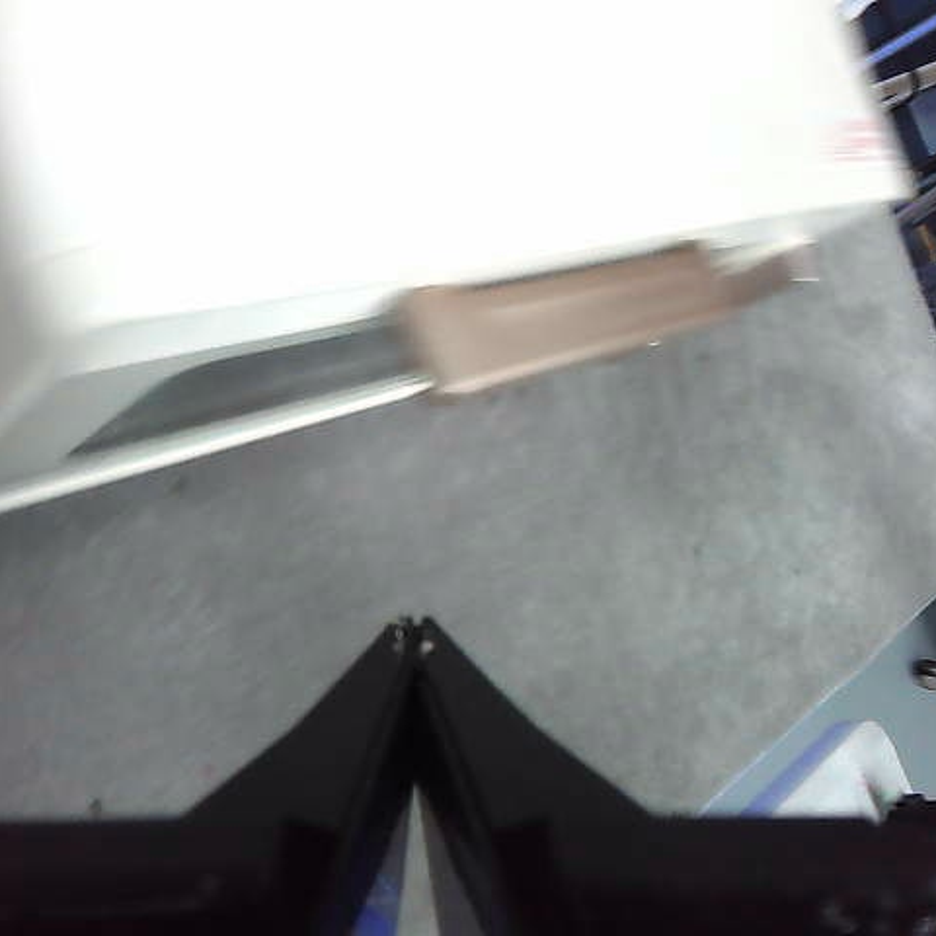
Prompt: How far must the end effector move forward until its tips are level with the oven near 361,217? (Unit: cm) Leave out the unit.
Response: 8.2

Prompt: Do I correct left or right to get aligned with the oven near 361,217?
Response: left

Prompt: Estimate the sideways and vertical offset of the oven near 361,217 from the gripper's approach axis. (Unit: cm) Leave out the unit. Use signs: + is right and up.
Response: (-1.1, 5.6)

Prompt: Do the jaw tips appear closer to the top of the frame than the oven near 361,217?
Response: no

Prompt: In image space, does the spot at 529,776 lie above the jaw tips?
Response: no

